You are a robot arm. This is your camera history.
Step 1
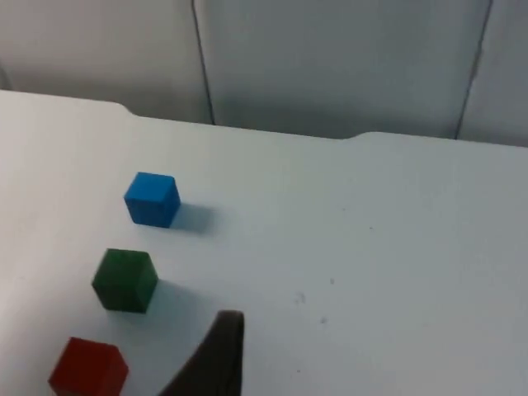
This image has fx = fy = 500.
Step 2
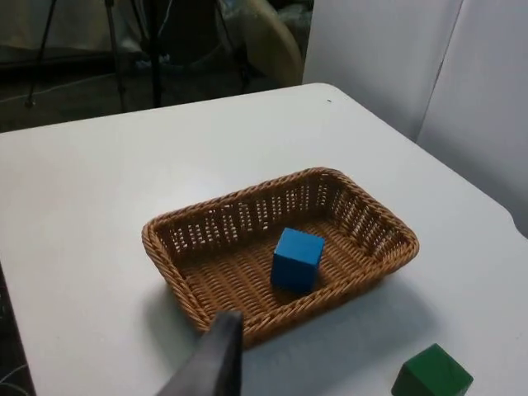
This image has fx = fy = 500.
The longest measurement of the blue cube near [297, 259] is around 7.1 cm.
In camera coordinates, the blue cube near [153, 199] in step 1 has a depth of 62.0 cm.
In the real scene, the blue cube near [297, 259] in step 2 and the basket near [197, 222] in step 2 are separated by 13.7 cm, point to point.
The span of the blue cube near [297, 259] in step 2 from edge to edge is 5.1 cm.
